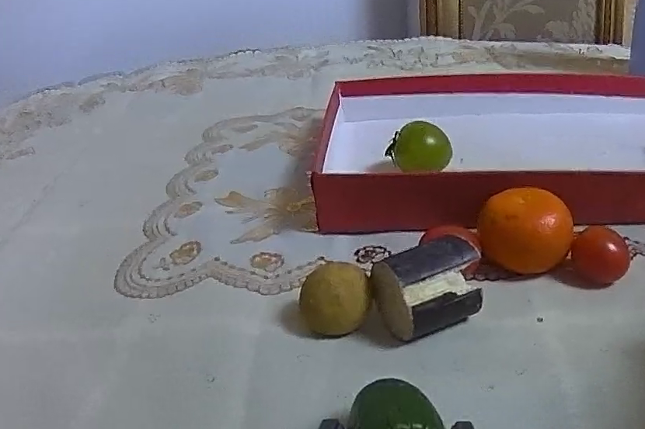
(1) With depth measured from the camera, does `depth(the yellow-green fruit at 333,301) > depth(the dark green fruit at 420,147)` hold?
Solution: no
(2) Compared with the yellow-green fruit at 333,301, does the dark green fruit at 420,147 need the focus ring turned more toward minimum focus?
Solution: no
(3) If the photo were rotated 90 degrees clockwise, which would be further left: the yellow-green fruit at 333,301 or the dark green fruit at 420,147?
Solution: the yellow-green fruit
